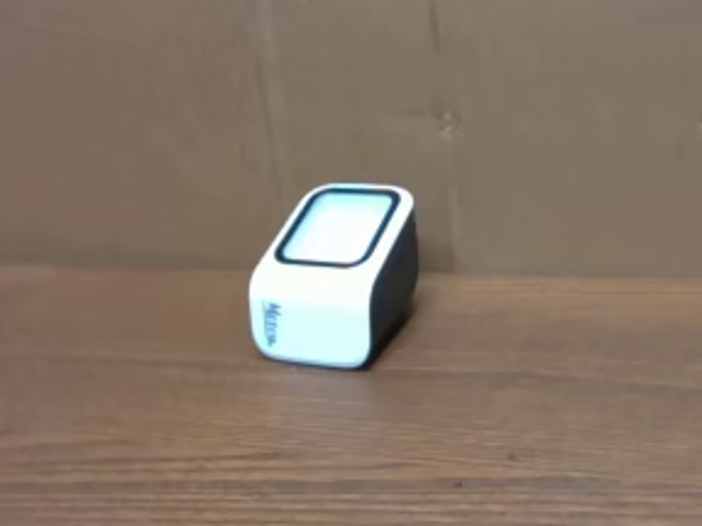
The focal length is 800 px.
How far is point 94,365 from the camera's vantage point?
58.6 cm

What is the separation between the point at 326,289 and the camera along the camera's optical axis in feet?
1.69

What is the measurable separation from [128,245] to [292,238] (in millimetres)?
271

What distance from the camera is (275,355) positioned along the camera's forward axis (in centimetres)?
55.0

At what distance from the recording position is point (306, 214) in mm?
582

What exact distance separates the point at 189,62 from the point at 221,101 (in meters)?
0.04

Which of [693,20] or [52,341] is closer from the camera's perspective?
[693,20]

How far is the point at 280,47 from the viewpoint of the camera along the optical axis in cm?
64.8

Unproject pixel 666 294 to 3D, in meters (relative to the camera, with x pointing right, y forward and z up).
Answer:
(0.236, 0.568, -0.023)

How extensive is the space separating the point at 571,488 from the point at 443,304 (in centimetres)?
23.4

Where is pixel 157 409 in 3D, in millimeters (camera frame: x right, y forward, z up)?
(-119, 514, -93)

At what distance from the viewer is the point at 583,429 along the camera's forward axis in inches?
16.90

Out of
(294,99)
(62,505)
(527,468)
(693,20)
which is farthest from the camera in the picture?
(294,99)

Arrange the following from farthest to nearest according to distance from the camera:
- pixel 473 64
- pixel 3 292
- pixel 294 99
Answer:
1. pixel 3 292
2. pixel 294 99
3. pixel 473 64

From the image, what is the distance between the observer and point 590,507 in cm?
36.9

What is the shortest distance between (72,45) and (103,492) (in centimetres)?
42.8

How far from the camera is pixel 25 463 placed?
479mm

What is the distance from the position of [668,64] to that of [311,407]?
340mm

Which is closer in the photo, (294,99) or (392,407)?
(392,407)

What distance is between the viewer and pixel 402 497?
15.64 inches

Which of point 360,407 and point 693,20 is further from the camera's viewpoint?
point 693,20

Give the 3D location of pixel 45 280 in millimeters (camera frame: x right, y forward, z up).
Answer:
(-274, 761, -17)

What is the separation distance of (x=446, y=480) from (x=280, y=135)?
36.3 cm
